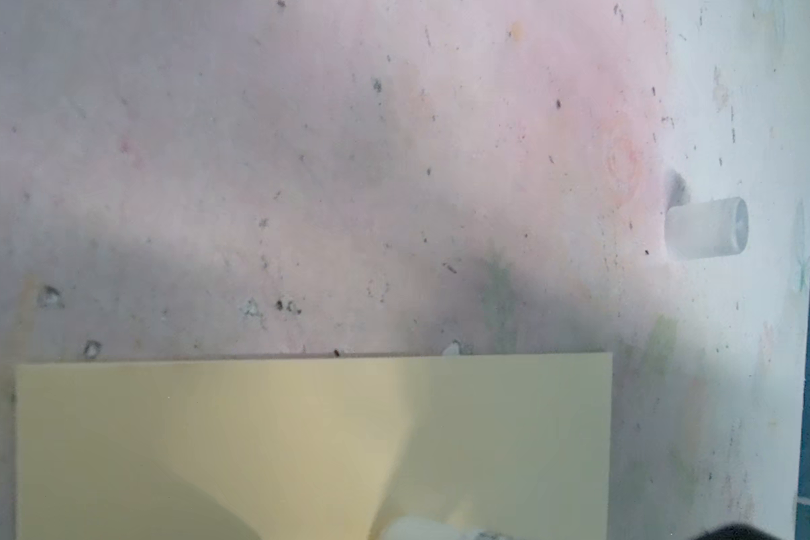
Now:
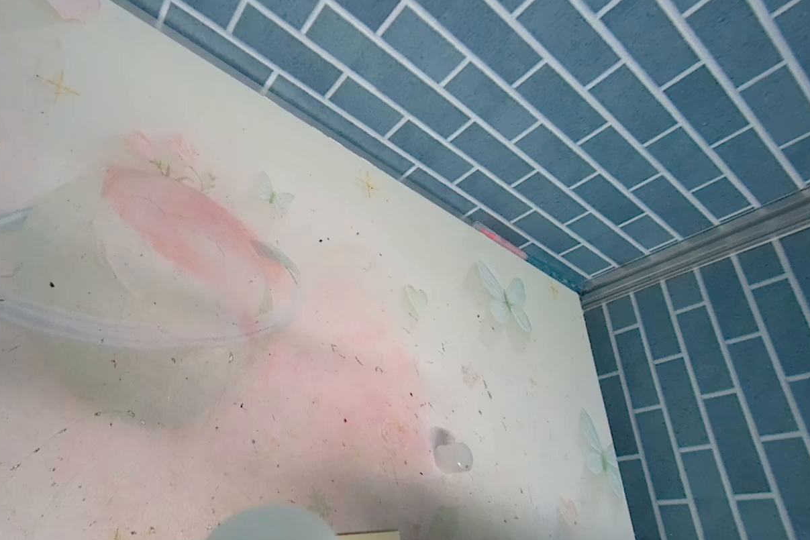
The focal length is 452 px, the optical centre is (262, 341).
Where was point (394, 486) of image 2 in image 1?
[612, 267]
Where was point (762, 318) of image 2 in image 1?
out of view
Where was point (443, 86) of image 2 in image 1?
out of view
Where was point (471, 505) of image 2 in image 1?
[691, 320]
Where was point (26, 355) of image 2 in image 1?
out of view
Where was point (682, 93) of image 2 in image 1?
out of view
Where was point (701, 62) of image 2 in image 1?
out of view
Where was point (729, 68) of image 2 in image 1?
out of view
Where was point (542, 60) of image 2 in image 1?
out of view
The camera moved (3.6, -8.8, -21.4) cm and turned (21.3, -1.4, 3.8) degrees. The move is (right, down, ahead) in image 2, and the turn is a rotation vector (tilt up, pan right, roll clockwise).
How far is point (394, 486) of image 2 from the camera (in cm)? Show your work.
In image 1: (612, 267)
Lens distortion: small, but non-square pixels can throw off triangulation
Estimated depth ≈ 40.2 cm
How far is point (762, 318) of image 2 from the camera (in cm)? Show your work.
In image 1: out of view, so can't triangulate
Estimated depth ≈ 58.9 cm
